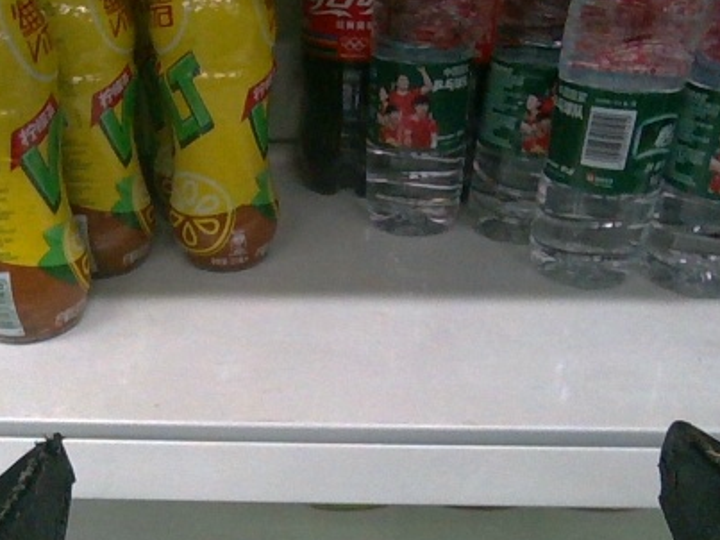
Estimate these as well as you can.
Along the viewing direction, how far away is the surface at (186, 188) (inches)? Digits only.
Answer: 16.4
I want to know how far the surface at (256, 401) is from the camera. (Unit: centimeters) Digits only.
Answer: 33.5
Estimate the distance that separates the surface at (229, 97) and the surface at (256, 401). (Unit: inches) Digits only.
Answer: 6.5
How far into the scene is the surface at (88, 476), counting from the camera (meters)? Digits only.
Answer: 0.311
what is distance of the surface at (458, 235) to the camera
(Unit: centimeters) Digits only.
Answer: 50.4
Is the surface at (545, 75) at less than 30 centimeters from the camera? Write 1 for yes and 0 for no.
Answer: 0
